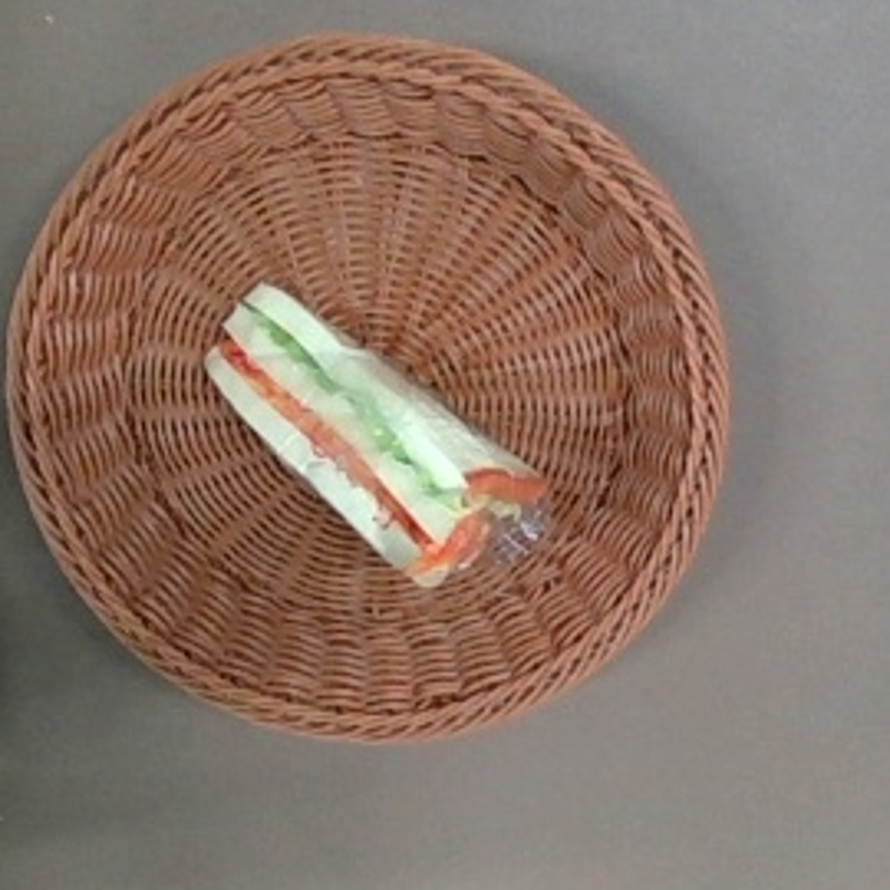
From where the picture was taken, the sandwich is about 477 mm away.
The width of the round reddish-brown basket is 290 mm.
